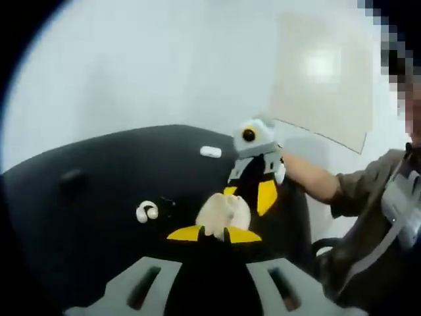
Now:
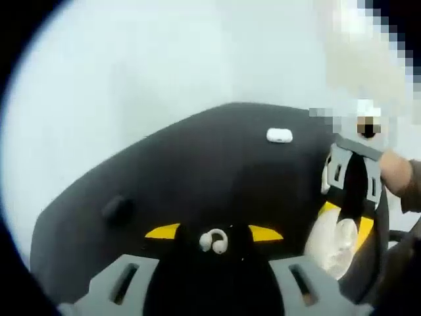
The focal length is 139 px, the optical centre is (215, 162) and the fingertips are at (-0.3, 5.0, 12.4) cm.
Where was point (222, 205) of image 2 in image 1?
[161, 188]
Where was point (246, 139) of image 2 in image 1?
[186, 149]
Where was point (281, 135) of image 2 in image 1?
[213, 152]
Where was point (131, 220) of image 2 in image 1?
[83, 191]
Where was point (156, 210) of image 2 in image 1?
[107, 185]
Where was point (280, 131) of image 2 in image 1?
[212, 149]
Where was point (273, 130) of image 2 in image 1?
[206, 147]
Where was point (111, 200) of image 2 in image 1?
[70, 171]
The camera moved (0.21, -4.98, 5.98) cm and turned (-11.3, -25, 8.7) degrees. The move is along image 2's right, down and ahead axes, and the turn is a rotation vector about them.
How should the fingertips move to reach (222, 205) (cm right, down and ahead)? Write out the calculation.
Same point in image 1: (161, 188)
Lens distortion: small
With the camera's turn undone = (161, 188) rotated by (11.3, 25, -8.7) degrees = (227, 162)
Shift in y = 162 - 205 = -43 px
Pixels from centre = 162 - 162 = 0 px
Depth = (focal length * move down - pixels from centre * move ahead) / shift = (139 * (-4.98) - 0 * 5.98) / (-43) = (-692.22 - 0) / (-43) = -692.22 / (-43) = 16.1 cm
Right of the camera: about 0.9 cm
Down from the camera: about 5.2 cm
From the fingertips = (right, down, depth) - fingertips = (0.9, 5.2, 16.1) - (-0.3, 5.0, 12.4) = (1.2, 0.2, 3.7) cm
Between the fingers? no
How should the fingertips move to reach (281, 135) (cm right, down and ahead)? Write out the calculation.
Same point in image 1: (213, 152)
Lens distortion: too large to triangulate
Depth by eye: about 26.7 cm
Right of the camera: about 14.1 cm
Down from the camera: about -5.8 cm
From the fingertips = (right, down, depth) - fingertips = (14.1, -5.8, 26.7) - (-0.3, 5.0, 12.4) = (14.4, -10.8, 14.3) cm
Between the fingers? no
